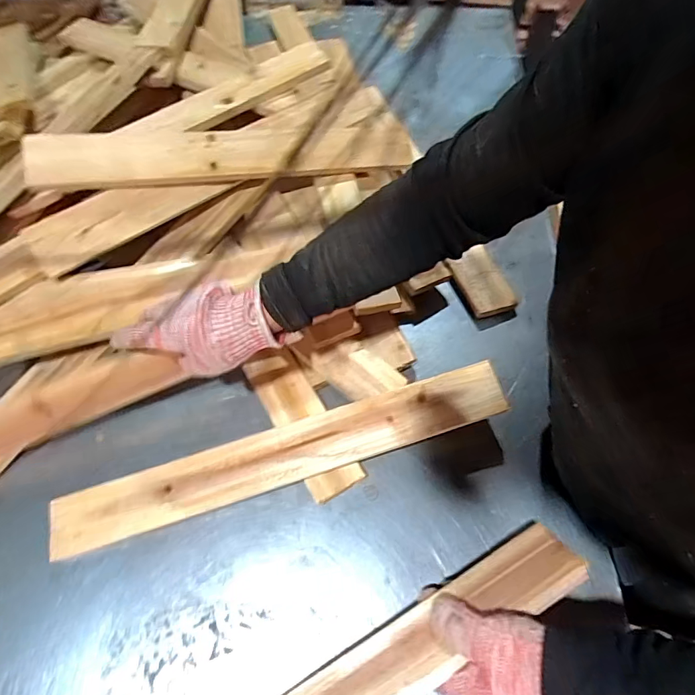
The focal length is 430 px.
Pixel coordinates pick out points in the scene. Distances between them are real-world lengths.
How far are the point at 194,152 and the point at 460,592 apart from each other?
1.863 ft

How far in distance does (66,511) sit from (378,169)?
57.5 cm

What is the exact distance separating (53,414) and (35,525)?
0.115 metres

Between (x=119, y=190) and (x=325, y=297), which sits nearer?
(x=325, y=297)

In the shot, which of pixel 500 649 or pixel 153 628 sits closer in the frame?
pixel 500 649

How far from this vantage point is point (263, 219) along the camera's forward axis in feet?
2.009

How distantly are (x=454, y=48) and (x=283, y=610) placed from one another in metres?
1.018

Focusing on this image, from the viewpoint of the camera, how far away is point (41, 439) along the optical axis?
0.470 metres

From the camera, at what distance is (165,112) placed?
23.95 inches

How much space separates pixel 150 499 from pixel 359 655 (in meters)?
0.247

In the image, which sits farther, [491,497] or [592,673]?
[491,497]

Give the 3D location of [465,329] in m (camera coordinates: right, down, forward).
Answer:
(0.155, -0.024, 0.570)

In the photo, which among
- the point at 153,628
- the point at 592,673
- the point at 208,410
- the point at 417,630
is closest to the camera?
the point at 592,673

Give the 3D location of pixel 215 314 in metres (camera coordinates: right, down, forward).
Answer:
(-0.120, -0.030, 0.393)

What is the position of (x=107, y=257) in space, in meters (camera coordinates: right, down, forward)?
(-0.300, -0.112, 0.542)

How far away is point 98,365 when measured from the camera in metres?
0.441

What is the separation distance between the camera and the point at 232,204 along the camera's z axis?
59.0cm

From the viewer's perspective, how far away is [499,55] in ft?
2.864

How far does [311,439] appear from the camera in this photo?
457 millimetres

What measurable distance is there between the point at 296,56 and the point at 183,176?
11.08 inches

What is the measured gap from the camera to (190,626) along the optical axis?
0.409 m

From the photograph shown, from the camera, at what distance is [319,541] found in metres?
0.450

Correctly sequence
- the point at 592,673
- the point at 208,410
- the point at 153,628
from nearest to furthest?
the point at 592,673, the point at 153,628, the point at 208,410
